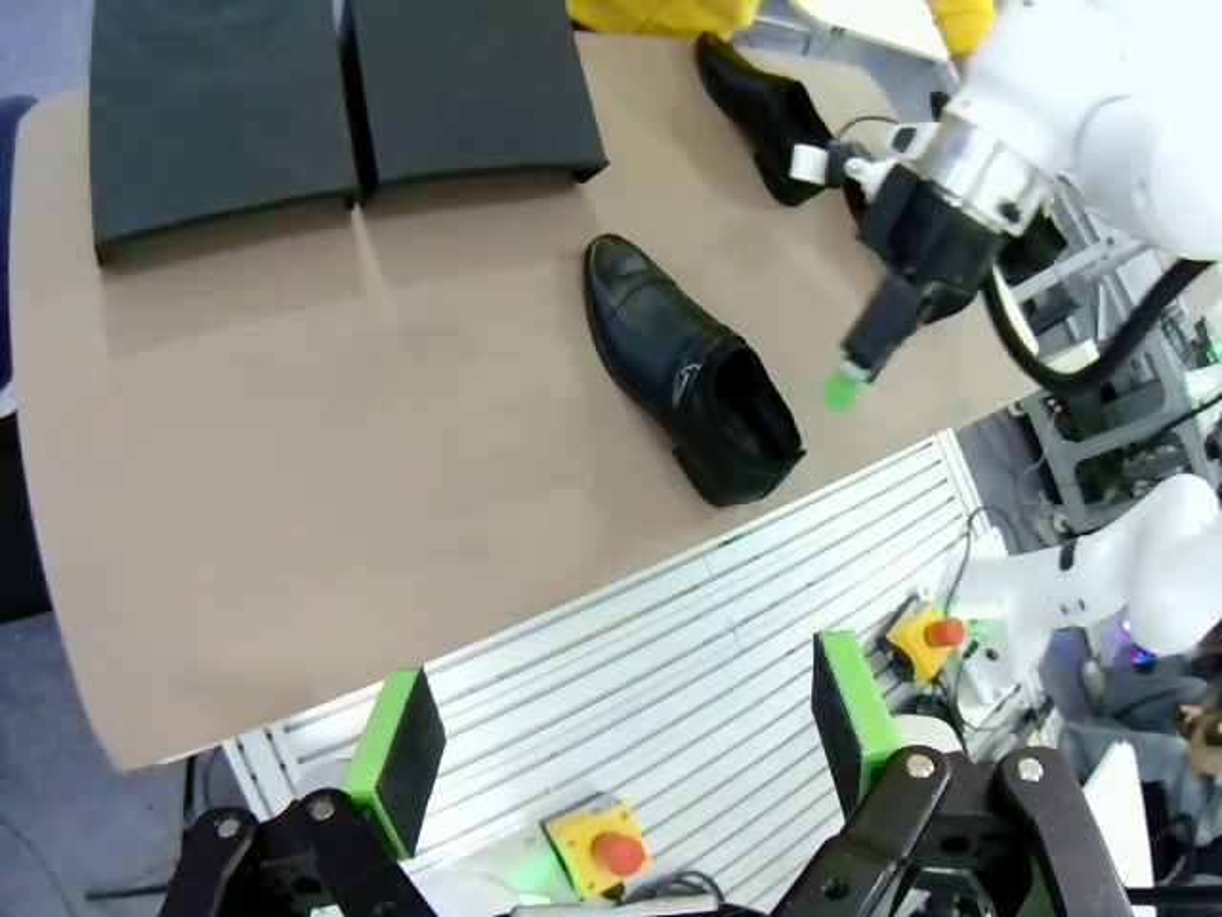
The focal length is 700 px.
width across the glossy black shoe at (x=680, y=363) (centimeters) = 9.9
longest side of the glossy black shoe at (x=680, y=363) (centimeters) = 27.1
